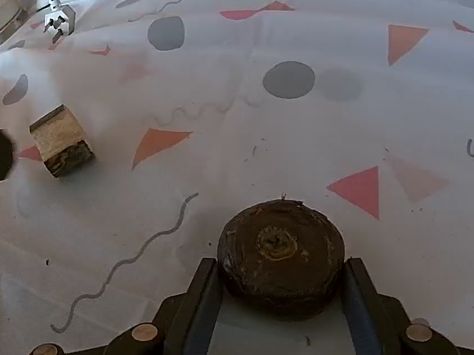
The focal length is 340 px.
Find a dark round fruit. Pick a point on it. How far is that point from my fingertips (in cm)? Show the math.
Where the fingertips would meet: pixel (283, 270), depth ≈ 12.9 cm
Dark round fruit: pixel (280, 253), depth ≈ 10.7 cm
Ahead = object depth − fingertip depth = 10.7 − 12.9 = -2.2 cm
Right of the fingertips ≈ -0.1 cm
Down from the fingertips ≈ -1.2 cm
Straight-line distance = √(ahead² + right² + down²) = √((-2.2)² + (-0.1)² + (-1.2)²) = 2.5 cm
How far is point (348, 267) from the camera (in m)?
0.110
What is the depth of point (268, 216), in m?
0.116
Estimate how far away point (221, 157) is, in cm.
16.3
